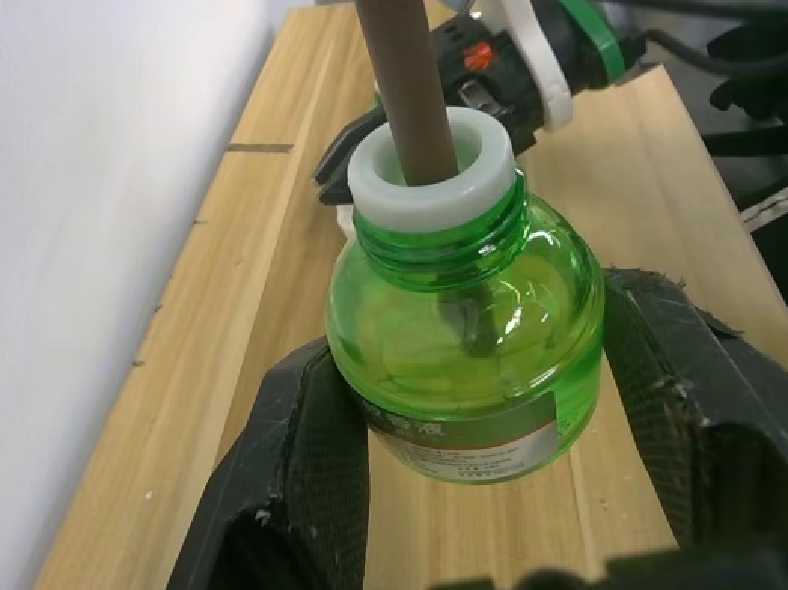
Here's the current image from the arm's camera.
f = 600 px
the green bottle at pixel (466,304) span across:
1.6 in
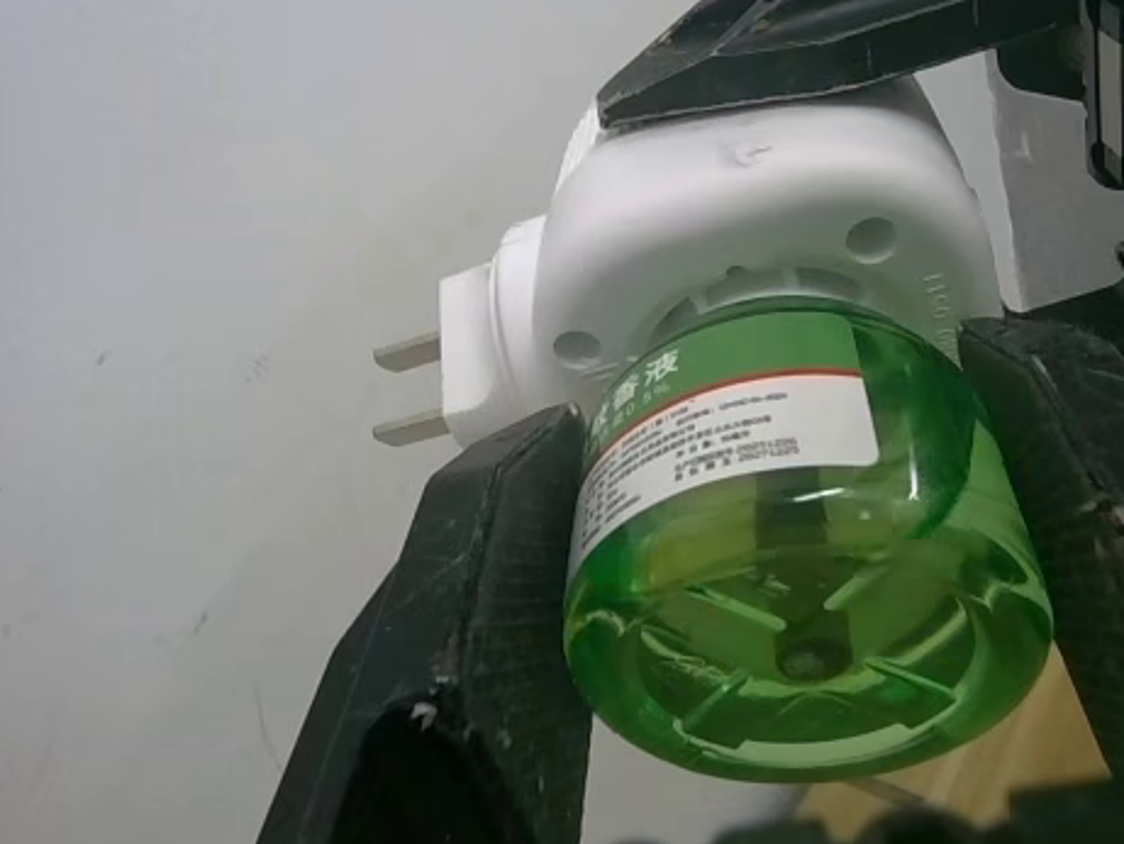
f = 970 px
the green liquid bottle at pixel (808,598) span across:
1.5 in
